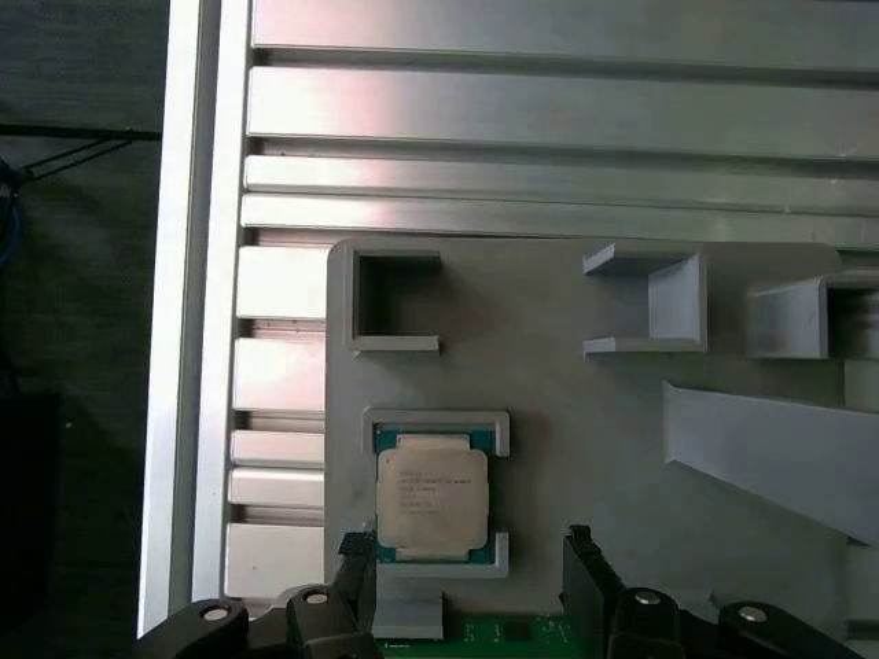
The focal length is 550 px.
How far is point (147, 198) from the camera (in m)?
1.117
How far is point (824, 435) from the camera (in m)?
0.134
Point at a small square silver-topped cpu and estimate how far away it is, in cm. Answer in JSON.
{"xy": [431, 497], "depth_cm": 21.0}
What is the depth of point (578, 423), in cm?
22.6
